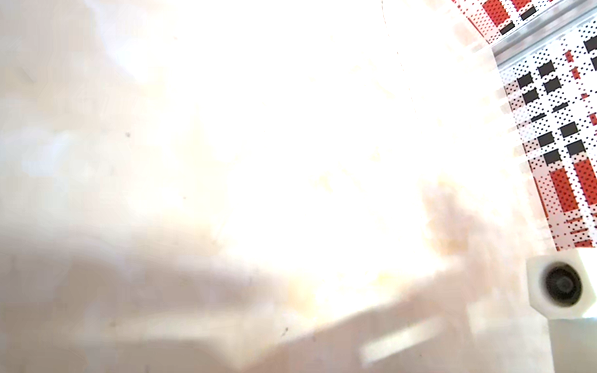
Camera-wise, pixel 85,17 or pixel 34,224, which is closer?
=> Pixel 34,224
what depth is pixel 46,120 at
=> 99 mm
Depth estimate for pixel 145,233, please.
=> 104 mm
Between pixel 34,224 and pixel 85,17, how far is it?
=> 66 mm
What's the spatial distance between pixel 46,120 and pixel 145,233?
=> 38 mm
